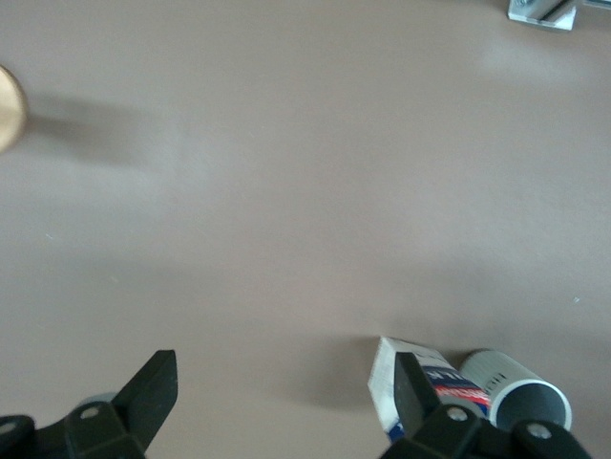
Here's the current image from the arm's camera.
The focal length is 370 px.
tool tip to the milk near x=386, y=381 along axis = 24.9cm
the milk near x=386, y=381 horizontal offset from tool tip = 9.9cm to the right
